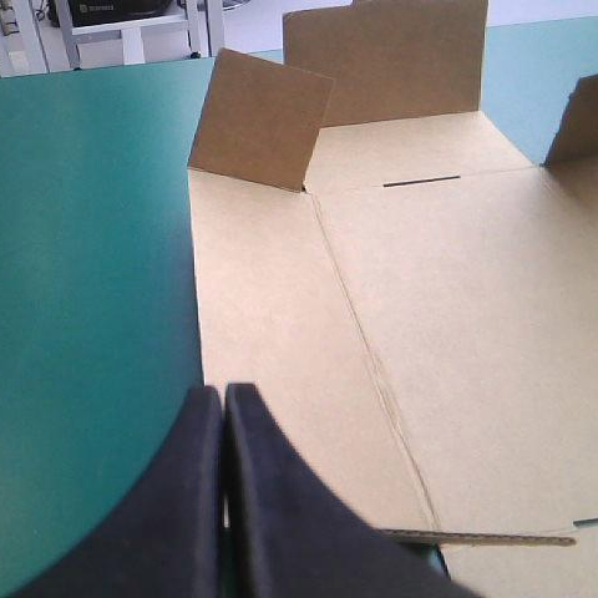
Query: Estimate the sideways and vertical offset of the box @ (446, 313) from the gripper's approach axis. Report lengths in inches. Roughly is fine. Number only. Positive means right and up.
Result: 5, -3
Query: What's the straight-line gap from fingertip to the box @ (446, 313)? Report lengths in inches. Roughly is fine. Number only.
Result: 11
